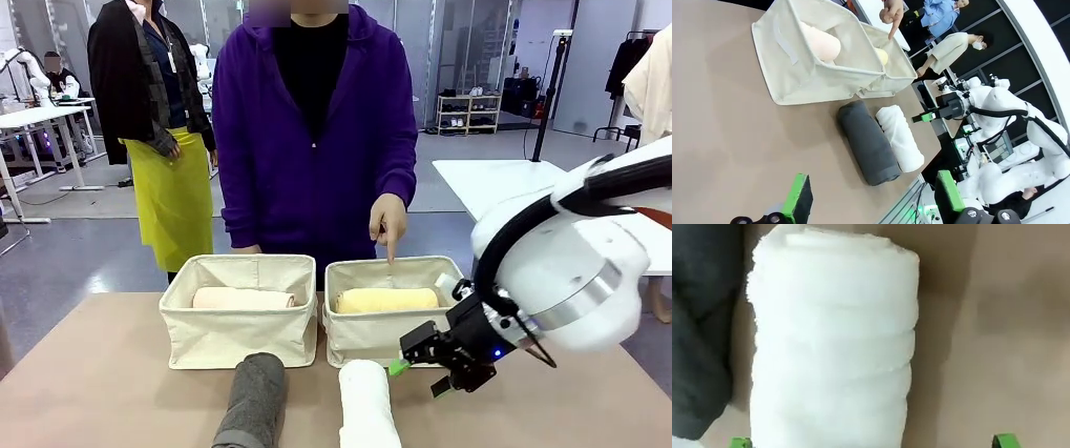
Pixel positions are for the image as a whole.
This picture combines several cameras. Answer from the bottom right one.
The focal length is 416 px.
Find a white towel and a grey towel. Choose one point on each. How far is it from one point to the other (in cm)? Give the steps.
White towel: pixel (833, 404), depth ≈ 19.4 cm
Grey towel: pixel (689, 314), depth ≈ 29.6 cm
Difference in the image plane ≈ 13.4 cm
Depth difference = 29.6 - 19.4 = 10.2 cm
Total distance = √(difference in the image plane² + depth difference²) = √(13.4² + 10.2²) = 16.8 cm
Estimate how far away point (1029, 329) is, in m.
0.19
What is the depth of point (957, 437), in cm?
22.7
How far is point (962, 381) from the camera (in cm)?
22.0
